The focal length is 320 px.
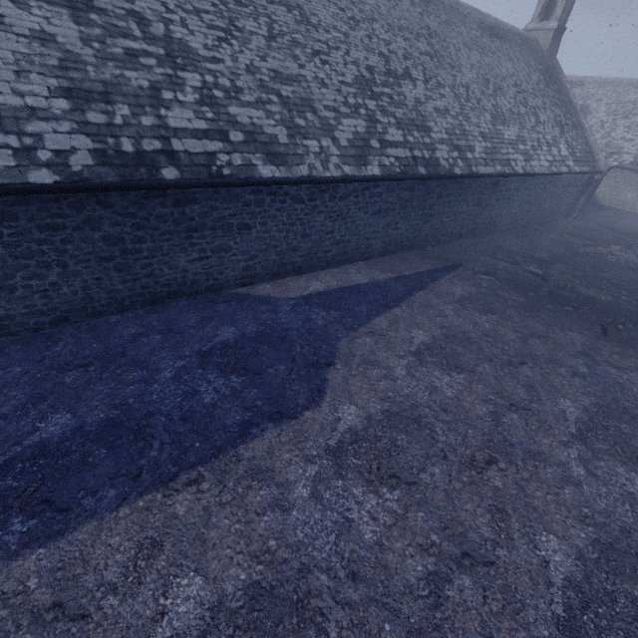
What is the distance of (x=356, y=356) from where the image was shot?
7117mm

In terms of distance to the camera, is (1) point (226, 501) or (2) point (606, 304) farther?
(2) point (606, 304)

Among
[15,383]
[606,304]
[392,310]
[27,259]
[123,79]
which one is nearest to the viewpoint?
[15,383]

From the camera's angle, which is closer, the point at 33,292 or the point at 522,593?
the point at 522,593

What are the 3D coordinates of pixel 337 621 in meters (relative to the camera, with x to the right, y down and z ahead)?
(0.20, 3.30, 3.48)

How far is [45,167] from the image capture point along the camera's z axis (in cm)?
536

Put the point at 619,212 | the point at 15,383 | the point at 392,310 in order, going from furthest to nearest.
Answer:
1. the point at 619,212
2. the point at 392,310
3. the point at 15,383

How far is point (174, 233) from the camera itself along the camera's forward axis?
280 inches

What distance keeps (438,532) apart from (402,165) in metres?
9.75

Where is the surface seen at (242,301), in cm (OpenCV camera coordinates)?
(-200, -46, 836)

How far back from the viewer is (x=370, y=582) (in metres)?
3.79

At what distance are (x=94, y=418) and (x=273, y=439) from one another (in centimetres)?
289

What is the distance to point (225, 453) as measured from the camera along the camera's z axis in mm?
4898

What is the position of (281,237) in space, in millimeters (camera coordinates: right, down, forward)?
(-1034, -2246, 8820)

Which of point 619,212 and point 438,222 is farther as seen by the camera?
point 619,212

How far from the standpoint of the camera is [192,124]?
22.6 feet

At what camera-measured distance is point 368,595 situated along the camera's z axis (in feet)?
12.1

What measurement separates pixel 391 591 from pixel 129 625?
2.84m

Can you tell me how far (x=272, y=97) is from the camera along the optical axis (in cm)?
826

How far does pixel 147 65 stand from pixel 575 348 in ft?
40.0

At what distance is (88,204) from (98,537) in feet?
17.8

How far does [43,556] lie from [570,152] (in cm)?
2562

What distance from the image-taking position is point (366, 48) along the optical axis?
35.8 ft
